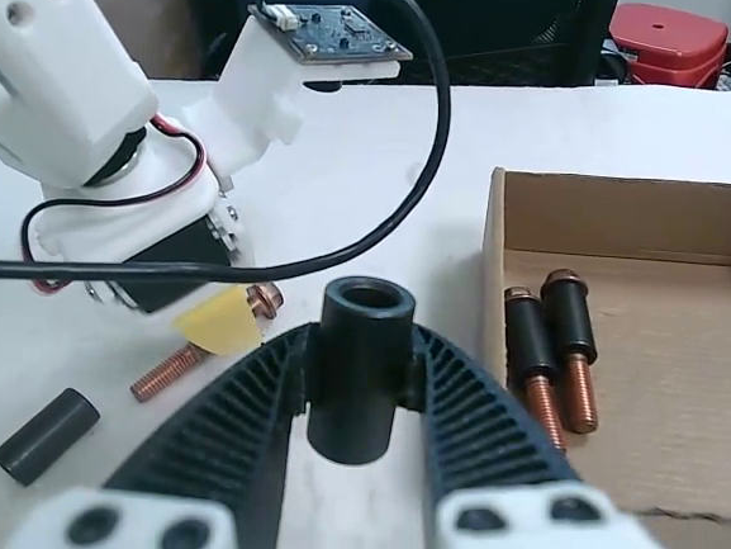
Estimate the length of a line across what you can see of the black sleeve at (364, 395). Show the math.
Real size ≈ 4.5 cm
Edges: (364, 277), (364, 464)
Size in the image = 464 - 277 = 187 px
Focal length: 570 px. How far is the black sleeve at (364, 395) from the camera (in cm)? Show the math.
Distance = focal length * real size / size in the image = 570 * 4.5 / 187 = 13.7 cm
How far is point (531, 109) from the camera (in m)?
0.448
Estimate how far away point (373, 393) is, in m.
0.128
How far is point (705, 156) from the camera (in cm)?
40.4
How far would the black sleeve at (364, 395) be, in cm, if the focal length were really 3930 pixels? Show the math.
Distance = focal length * real size / size in the image = 3930 * 4.5 / 187 = 94.6 cm
